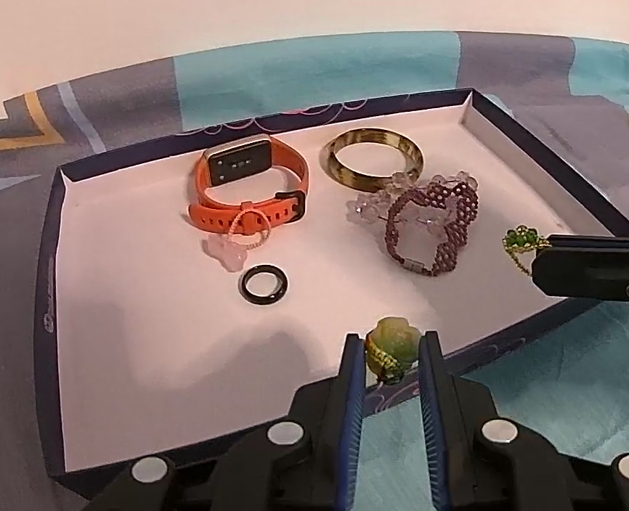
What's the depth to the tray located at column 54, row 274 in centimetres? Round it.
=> 19
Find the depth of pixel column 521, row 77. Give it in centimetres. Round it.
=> 41
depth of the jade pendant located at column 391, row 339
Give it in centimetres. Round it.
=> 12
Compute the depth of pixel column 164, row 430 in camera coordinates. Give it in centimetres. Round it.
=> 16
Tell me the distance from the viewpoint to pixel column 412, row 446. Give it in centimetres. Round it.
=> 16
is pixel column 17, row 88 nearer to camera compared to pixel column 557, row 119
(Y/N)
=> Y
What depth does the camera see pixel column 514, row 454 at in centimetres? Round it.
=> 7
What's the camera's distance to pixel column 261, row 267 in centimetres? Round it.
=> 22
